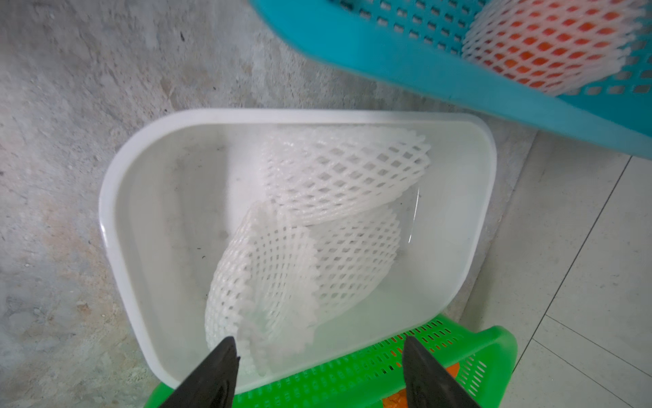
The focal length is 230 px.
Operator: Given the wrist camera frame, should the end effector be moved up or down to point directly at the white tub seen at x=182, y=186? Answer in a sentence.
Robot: For pointing at the white tub, the required shift in the wrist image is up.
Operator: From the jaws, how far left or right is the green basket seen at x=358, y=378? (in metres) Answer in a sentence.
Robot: For the fingers to line up with the green basket, the hand should shift 0.029m to the right.
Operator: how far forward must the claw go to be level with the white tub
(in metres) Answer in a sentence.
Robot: The approach depth from the fingertips to the white tub is about 0.088m.
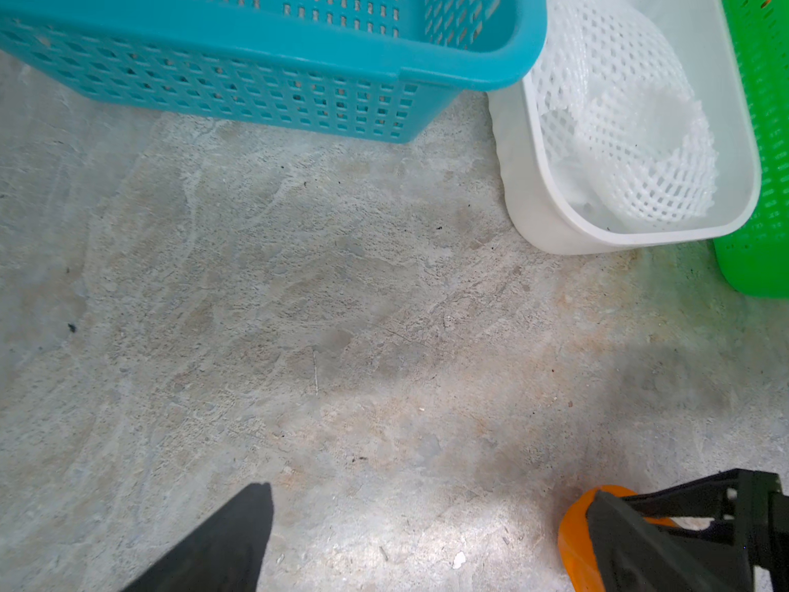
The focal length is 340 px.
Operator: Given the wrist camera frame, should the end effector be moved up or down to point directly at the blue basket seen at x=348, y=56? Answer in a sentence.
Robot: For pointing at the blue basket, the required shift in the wrist image is up.
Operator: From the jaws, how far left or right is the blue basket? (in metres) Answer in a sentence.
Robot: For the fingers to line up with the blue basket, the hand should shift 0.030m to the left.
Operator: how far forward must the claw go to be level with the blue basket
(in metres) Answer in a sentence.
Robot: The approach depth from the fingertips to the blue basket is about 0.081m.
